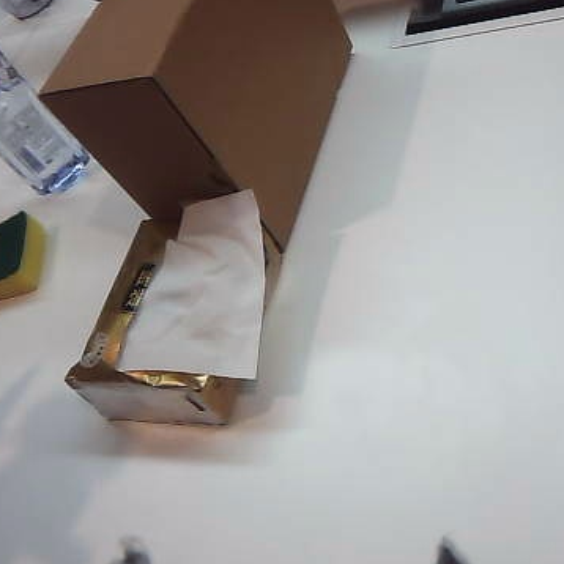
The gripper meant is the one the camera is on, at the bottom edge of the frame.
Q1. teleop check: sideways distance from claw to the box located at <199, 79> (cm)?
A1. From here, 10.2 cm left.

Q2. How far away along the pointing direction is the box located at <199, 79> from the gripper fingertips (cm)?
A2. Estimated 38.3 cm.

